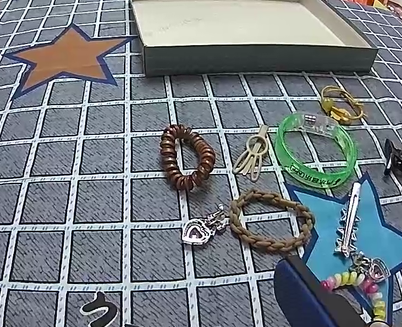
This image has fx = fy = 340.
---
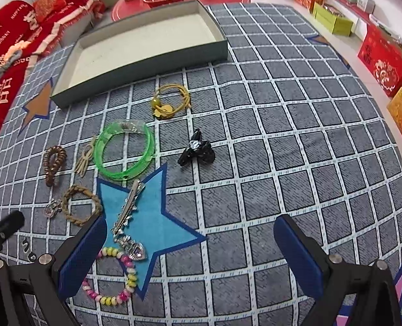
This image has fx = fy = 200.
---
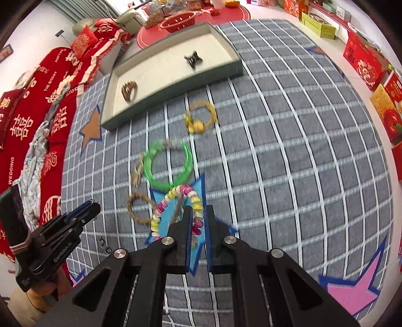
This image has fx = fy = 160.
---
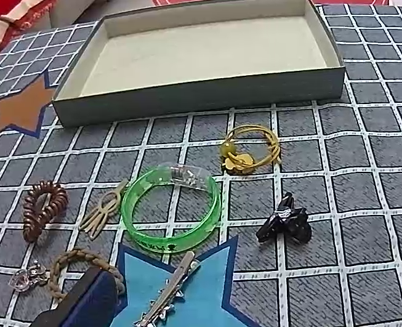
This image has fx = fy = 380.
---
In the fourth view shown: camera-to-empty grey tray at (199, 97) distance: 35cm.
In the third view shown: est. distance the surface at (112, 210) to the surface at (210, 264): 24cm.
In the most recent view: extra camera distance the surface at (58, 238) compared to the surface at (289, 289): 6cm.
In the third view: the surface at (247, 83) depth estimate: 21cm.
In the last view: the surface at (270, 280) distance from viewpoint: 23cm.
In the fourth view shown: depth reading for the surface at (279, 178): 29cm.
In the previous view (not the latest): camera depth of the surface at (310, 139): 16cm.
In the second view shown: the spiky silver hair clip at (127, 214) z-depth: 18cm.
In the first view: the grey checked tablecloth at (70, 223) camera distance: 21cm.
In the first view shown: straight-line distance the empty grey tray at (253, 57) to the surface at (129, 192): 20cm.
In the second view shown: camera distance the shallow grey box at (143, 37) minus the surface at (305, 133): 11cm.
